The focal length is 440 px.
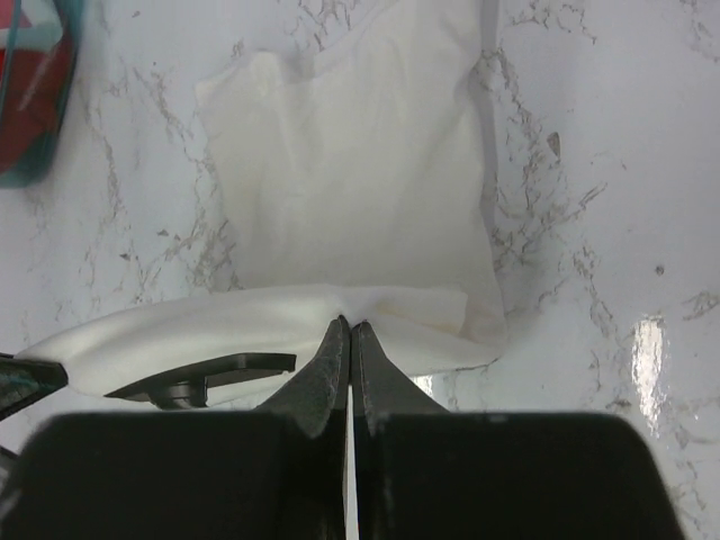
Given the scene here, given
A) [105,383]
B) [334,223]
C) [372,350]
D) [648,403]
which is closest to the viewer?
[372,350]

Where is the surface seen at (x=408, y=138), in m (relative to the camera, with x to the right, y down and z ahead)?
(0.036, -0.095, 0.315)

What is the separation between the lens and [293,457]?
41 mm

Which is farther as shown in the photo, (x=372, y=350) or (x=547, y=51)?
(x=547, y=51)

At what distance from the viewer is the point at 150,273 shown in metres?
0.45

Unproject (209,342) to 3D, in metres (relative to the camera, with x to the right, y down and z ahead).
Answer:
(-0.066, 0.032, 0.195)

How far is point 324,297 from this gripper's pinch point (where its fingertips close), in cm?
2.3

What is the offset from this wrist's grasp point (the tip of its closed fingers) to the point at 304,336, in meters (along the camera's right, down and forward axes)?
(-0.020, 0.006, 0.028)

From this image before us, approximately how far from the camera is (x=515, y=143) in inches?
11.08

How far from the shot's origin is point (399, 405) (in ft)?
0.26

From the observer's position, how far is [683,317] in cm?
24.3

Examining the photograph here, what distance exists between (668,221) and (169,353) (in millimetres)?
274

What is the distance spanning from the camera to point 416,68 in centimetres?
31.0

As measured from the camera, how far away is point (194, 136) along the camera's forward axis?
41.4 cm

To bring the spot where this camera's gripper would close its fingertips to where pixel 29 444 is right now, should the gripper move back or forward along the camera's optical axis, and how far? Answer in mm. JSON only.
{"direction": "back", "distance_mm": 115}

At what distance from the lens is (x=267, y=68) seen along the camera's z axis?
357mm

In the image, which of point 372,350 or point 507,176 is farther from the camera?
point 507,176

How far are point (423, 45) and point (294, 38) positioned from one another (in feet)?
0.38

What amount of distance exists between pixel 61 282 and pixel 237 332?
451 mm

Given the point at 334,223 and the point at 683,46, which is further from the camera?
the point at 334,223

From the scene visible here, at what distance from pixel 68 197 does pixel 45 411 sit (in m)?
0.27

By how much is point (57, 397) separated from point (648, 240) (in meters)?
0.63

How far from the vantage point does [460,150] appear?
298 millimetres

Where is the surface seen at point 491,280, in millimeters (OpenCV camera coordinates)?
(87, 6, 289)

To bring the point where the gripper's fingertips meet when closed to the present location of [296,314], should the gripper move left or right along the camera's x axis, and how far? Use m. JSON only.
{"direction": "left", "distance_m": 0.023}

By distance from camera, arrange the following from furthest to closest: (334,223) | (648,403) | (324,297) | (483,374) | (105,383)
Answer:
1. (334,223)
2. (483,374)
3. (648,403)
4. (105,383)
5. (324,297)

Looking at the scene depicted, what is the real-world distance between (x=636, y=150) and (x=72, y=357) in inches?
13.08
